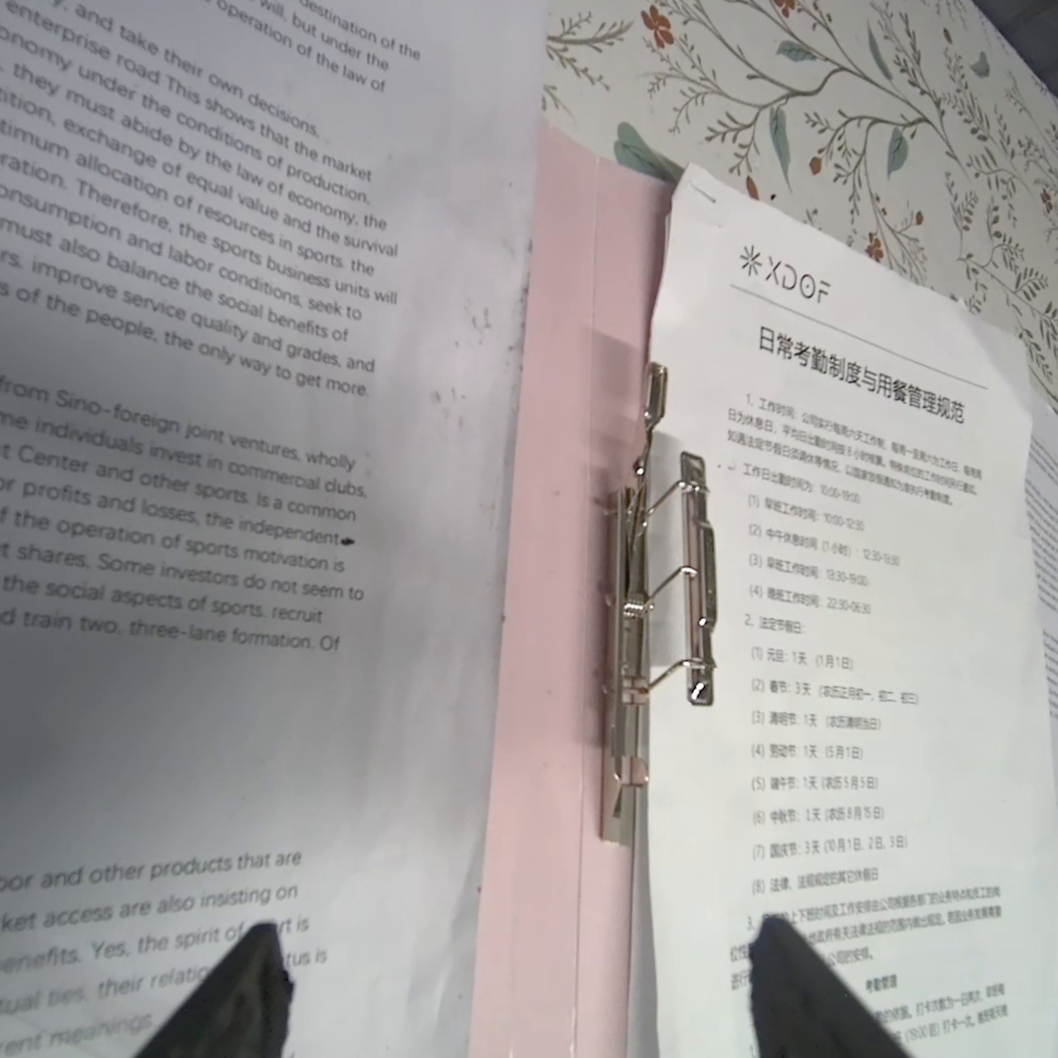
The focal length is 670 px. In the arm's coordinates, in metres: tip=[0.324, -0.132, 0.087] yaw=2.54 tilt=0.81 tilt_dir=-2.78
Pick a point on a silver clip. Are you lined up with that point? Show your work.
Silver clip: pixel (631, 596)
Where the gripper would land if it went straight down: (358, 869)
Error right in the image ≈ 0.074 m
Error up in the image ≈ 0.060 m
Image right, in the arm's axes = (cos(yaw), sin(yaw)) = (cos(2.54), sin(2.54)) = (-0.824, 0.566)
Image up, in the arm's axes = (-sin(yaw), cos(yaw)) = (-0.566, -0.824)
Move = error right × image right + error up × image up = 0.074 × (-0.824, 0.566) + 0.060 × (-0.566, -0.824) = (-0.095, -0.008) m
Target = tip + move = (0.324, -0.132) + (-0.095, -0.008) = (0.229, -0.140) m
Length of the move = √((-0.095)² + (-0.008)²) = 0.095 m
Lined up (within 0.02 m)? 0.095 ≥ 0.02, so no
